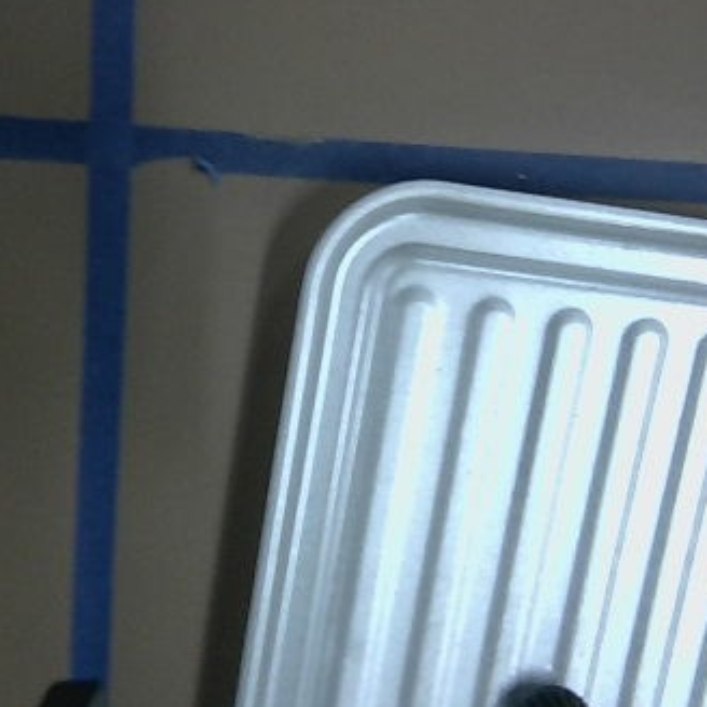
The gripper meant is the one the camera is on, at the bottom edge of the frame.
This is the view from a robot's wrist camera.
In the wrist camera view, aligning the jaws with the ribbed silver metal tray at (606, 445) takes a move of 5.9 centimeters to the right and 1.9 centimeters up.
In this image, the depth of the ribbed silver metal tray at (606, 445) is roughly 25.8 centimeters.
